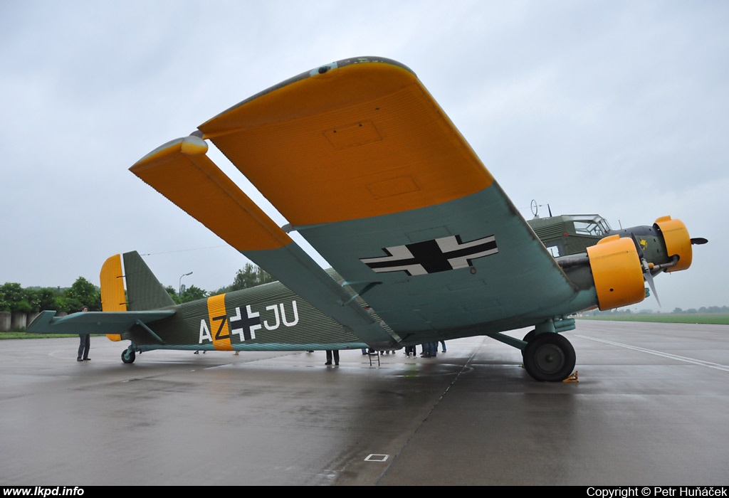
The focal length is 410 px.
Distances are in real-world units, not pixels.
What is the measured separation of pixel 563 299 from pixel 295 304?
16.3 feet

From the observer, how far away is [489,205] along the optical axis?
3549 millimetres

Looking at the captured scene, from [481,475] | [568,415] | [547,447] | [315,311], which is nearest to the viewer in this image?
[481,475]

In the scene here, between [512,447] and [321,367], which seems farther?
[321,367]

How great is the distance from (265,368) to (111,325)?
406 centimetres

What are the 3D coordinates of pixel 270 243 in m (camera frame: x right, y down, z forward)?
(-0.95, -0.05, 4.12)

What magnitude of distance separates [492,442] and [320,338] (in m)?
4.95

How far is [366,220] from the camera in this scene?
3.78 m

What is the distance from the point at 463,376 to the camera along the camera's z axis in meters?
7.39

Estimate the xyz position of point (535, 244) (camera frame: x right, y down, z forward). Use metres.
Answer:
(1.79, -0.05, 4.30)

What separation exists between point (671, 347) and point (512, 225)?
12166 millimetres

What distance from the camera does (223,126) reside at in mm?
2844

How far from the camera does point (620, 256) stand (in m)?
5.73

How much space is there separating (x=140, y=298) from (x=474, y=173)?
10678mm

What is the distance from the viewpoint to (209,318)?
9.52 meters

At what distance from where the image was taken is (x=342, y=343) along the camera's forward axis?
7.87 m

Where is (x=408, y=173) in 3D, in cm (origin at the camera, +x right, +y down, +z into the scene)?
(34, -59, 318)

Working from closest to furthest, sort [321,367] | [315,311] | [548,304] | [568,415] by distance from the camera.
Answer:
[568,415], [548,304], [315,311], [321,367]

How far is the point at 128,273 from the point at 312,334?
650 cm

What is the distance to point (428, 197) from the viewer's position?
135 inches

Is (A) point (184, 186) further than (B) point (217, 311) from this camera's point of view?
No

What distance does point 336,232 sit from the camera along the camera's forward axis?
400 cm

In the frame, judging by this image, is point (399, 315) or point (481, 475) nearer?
point (481, 475)
